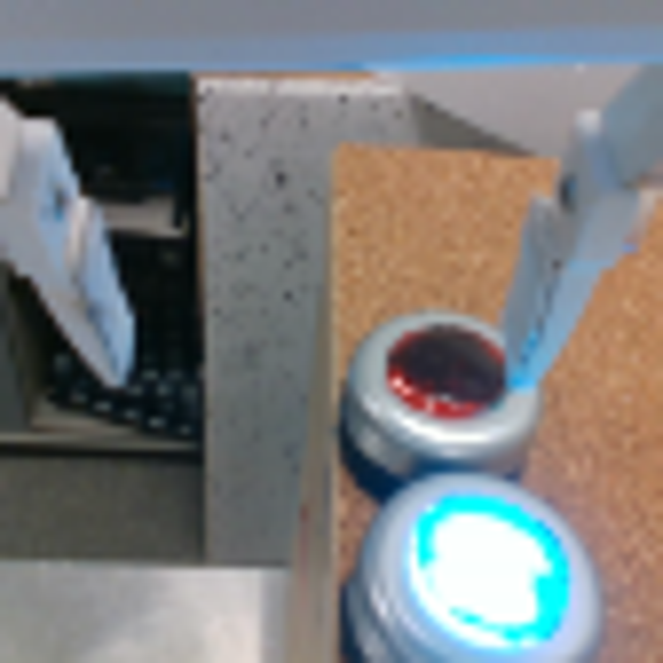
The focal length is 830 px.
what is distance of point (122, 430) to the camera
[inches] Somewhere near 75.9 in.
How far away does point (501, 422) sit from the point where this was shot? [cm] 26.6 cm or so.
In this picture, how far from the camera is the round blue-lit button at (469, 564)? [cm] It's roughly 22.4 cm from the lens.
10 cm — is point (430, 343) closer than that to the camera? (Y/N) N
